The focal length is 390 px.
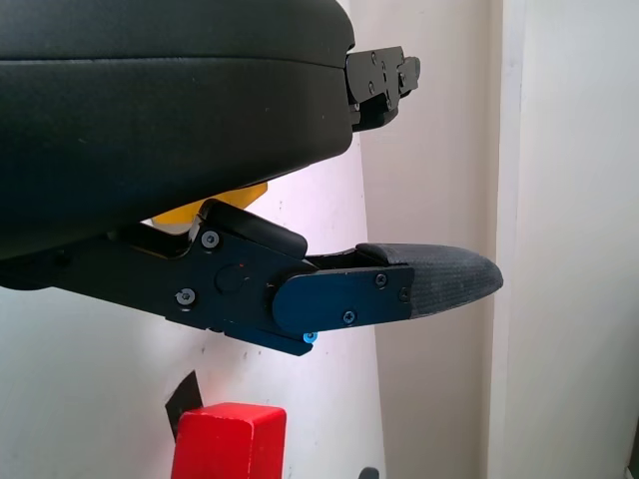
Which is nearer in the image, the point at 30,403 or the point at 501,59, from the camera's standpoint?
the point at 30,403

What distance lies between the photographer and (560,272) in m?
0.605

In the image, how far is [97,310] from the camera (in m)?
0.165

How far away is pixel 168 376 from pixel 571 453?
0.812 meters

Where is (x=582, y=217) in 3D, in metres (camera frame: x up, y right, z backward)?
(0.028, 0.388, -0.570)

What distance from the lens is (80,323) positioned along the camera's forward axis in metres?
0.157

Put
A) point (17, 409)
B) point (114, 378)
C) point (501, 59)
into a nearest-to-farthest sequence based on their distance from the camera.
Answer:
point (17, 409), point (114, 378), point (501, 59)

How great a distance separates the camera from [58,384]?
149mm

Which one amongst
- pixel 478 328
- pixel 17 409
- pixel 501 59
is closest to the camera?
pixel 17 409

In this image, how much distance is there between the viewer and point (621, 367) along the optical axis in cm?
63.6

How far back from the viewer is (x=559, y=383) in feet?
2.197

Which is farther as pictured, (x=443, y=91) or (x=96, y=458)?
(x=443, y=91)

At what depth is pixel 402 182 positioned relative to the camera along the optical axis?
2.006 feet

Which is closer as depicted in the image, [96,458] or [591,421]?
[96,458]

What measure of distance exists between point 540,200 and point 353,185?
27.7cm

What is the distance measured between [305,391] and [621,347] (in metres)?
0.555

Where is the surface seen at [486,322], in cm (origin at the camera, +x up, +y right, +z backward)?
(-14.7, 28.3, -65.6)

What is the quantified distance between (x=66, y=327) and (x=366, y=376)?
56.0cm

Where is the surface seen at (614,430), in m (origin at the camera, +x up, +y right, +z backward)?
(-0.340, 0.516, -0.678)

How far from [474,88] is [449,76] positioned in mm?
38

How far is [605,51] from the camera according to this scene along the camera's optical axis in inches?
19.61

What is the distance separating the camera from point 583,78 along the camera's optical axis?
511mm

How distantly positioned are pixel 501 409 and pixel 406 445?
0.217 m
